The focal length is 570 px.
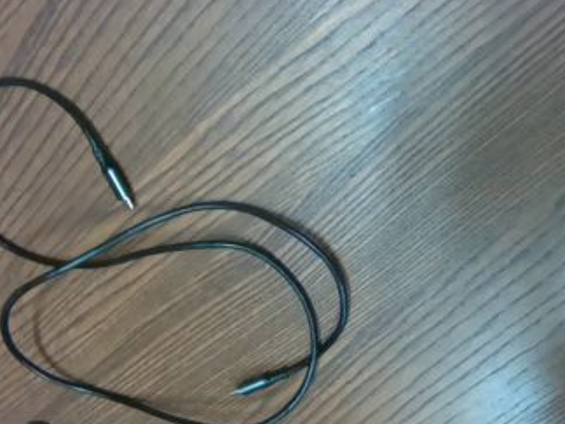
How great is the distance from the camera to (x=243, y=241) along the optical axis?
36.6 cm

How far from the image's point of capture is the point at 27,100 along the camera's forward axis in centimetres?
38.3

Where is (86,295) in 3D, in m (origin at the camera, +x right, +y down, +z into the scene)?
(-0.134, 0.059, 0.408)

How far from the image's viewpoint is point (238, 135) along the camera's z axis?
35.0cm

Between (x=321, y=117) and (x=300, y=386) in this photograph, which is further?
(x=300, y=386)

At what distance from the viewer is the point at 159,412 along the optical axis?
41.7 centimetres

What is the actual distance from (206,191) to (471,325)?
186mm

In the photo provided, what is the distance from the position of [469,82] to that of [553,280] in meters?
0.13

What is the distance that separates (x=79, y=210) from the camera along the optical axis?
0.39 m

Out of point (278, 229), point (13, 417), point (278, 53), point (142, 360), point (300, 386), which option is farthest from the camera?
point (13, 417)

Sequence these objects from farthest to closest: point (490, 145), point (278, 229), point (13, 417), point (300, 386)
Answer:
point (13, 417), point (300, 386), point (278, 229), point (490, 145)

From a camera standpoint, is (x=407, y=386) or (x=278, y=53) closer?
(x=278, y=53)

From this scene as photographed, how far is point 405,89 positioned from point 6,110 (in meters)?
0.25

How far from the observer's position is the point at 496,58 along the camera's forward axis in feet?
0.98

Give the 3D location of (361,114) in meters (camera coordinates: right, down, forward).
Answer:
(0.047, -0.056, 0.326)

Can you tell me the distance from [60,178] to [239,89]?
0.452ft

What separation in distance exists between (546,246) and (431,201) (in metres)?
0.07

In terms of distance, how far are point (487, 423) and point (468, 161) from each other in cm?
17.4

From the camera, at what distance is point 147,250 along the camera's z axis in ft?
1.27

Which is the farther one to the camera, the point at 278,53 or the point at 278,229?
the point at 278,229

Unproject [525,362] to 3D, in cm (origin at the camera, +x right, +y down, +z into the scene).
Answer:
(15.3, 9.4, 33.5)

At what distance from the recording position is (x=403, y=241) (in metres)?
0.34

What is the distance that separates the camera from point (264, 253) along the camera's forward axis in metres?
0.36
